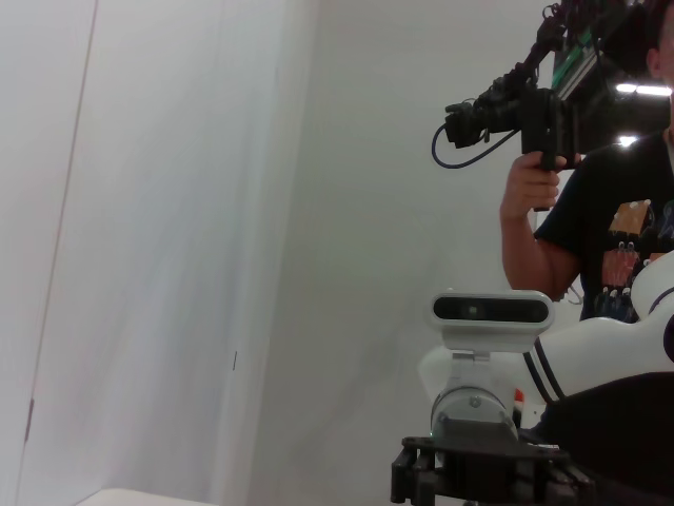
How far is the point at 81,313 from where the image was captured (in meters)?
0.682

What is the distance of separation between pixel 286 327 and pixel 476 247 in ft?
1.682

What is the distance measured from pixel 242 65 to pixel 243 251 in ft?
1.151

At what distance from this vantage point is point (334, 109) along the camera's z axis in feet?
5.414

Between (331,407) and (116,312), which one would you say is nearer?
(116,312)

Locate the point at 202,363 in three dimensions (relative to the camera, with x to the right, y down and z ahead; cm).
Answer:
(-21.8, 18.3, 109.9)

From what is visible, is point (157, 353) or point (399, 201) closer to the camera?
point (157, 353)

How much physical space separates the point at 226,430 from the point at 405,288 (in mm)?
561

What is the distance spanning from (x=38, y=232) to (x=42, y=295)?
0.063 m

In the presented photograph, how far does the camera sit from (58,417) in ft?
2.187

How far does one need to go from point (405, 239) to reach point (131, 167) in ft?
3.133

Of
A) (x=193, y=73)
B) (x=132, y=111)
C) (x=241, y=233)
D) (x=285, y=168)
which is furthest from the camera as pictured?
(x=285, y=168)

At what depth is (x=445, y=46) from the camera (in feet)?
5.367

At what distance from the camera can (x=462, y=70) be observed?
1627mm

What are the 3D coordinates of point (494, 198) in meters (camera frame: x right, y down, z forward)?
(0.406, -0.143, 1.593)

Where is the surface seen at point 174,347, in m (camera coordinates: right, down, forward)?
(-0.233, 0.136, 0.961)

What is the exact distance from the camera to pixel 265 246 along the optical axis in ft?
4.674

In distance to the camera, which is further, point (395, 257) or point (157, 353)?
point (395, 257)

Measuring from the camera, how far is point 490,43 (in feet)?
5.335

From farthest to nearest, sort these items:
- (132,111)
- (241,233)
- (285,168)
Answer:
1. (285,168)
2. (241,233)
3. (132,111)

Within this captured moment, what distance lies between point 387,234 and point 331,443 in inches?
21.02

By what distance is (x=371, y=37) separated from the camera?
5.439ft

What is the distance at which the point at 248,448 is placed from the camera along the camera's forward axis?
1509 millimetres
